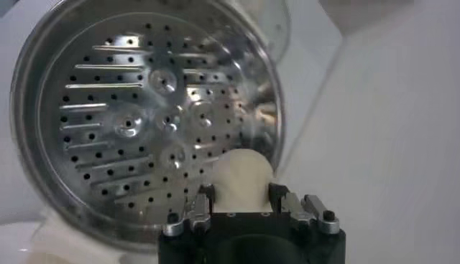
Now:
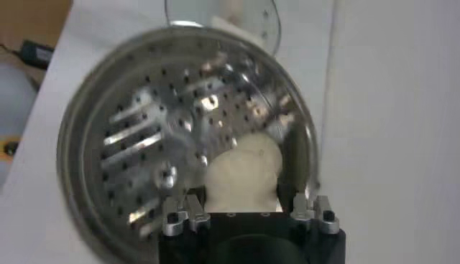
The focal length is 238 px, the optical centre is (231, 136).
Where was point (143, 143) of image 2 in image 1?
[119, 83]
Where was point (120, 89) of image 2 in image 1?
[117, 23]
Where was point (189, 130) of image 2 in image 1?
[169, 91]
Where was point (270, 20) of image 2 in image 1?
[281, 34]
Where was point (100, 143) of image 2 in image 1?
[75, 66]
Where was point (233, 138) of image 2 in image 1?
[207, 118]
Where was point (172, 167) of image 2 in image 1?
[139, 119]
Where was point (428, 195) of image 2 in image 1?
[359, 234]
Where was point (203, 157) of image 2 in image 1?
[173, 122]
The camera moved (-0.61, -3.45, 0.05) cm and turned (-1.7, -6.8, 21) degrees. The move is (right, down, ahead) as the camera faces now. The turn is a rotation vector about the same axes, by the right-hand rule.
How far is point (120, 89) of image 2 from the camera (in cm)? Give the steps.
Same point in image 1: (117, 23)
Lens distortion: small
Without the rotation = (117, 23) rotated by (1.7, 6.8, -21) degrees = (116, 63)
Disparity in y = 63 - 89 = -26 px
Pixels from centre = 63 - 136 = -73 px
Depth = (focal length × move down - pixels from centre × move ahead) / disparity = (238 × (-3.45) - (-73) × 0.05) / (-26) = (-821.1 - (-3.65)) / (-26) = -817.45 / (-26) = 31.4 cm
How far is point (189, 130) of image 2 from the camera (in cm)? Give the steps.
Same point in image 1: (169, 91)
Lens distortion: small
Without the rotation = (169, 91) rotated by (1.7, 6.8, -21) degrees = (185, 105)
Disparity in y = 105 - 130 = -25 px
Pixels from centre = 105 - 136 = -31 px
Depth = (focal length × move down - pixels from centre × move ahead) / disparity = (238 × (-3.45) - (-31) × 0.05) / (-25) = (-821.1 - (-1.55)) / (-25) = -819.55 / (-25) = 32.8 cm
